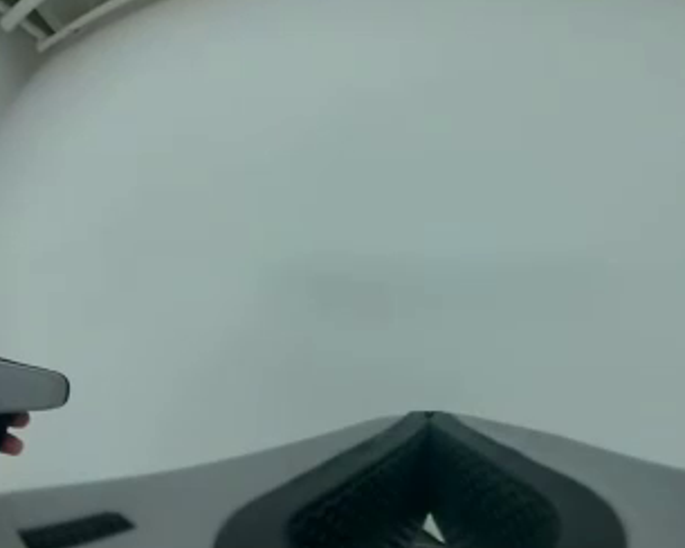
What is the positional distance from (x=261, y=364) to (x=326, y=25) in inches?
28.60

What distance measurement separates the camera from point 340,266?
0.456 m

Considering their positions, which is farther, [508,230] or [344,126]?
[344,126]

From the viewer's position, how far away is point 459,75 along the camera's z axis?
51.0 cm

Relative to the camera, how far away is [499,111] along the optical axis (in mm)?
459

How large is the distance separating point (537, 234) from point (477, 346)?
6.55 inches

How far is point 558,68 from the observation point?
0.452 metres

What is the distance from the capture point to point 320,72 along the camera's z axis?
2.025 ft

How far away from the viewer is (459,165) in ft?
1.475

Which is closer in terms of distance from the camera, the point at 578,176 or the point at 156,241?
the point at 578,176

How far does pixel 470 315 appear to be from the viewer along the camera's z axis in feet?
1.243

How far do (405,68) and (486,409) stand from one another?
0.576m

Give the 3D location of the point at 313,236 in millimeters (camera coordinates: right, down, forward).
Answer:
(-42, -52, 485)

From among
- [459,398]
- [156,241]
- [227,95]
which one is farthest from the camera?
[227,95]

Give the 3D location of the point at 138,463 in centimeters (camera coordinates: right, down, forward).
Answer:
(-31.6, 28.1, 46.4)

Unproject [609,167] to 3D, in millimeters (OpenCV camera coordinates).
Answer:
(376, -153, 372)

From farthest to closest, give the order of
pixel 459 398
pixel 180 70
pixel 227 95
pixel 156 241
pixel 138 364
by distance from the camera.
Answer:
pixel 180 70, pixel 227 95, pixel 156 241, pixel 138 364, pixel 459 398

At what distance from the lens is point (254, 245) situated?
0.514 meters

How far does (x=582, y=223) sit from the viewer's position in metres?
0.364

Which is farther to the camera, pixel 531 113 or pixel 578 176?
pixel 531 113

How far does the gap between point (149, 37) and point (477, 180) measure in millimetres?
1257

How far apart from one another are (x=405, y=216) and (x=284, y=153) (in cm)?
25.1

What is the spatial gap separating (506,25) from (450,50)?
0.145 meters
